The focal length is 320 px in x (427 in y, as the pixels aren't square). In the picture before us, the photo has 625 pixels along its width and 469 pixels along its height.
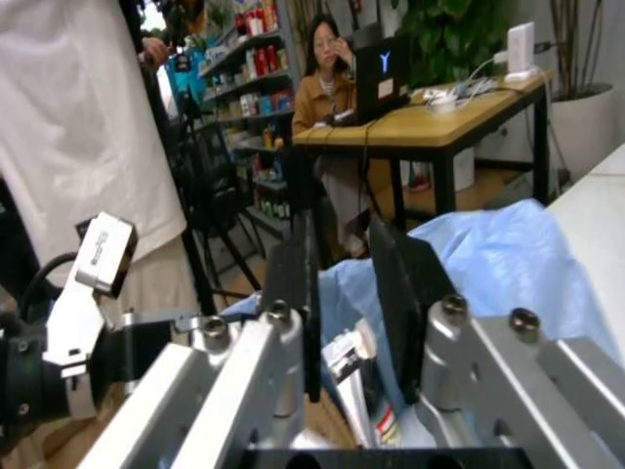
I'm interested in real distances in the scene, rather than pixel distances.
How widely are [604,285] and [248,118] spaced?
9.468ft

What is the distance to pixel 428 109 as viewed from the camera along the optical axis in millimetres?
1330

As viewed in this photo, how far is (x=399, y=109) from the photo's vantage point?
1.572 meters

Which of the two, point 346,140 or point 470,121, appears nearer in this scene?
point 470,121

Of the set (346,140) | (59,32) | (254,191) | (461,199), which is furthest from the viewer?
(254,191)

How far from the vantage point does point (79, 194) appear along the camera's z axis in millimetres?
593

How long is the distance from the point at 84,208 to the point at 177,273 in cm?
19.1

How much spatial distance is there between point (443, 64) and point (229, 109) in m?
2.138

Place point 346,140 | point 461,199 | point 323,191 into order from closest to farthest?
point 346,140, point 323,191, point 461,199

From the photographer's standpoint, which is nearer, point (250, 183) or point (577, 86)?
point (577, 86)

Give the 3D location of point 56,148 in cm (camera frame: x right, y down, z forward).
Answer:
(-47.0, -12.4, 57.8)

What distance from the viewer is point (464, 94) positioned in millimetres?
1353

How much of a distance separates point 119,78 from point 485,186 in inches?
100.90

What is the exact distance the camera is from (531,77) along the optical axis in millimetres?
1312

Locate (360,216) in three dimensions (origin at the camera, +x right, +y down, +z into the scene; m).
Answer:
(0.287, -0.091, 1.833)

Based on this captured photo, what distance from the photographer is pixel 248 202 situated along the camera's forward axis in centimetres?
284.7

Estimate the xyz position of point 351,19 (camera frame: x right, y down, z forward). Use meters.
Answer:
(0.398, -1.631, 3.147)

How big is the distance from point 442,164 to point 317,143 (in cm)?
69.0

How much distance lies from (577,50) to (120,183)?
8.375 ft

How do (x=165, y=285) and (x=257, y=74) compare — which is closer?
(x=165, y=285)

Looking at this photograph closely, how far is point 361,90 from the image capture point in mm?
1442

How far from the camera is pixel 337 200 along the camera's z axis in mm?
1816

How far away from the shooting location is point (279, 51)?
249.4 centimetres
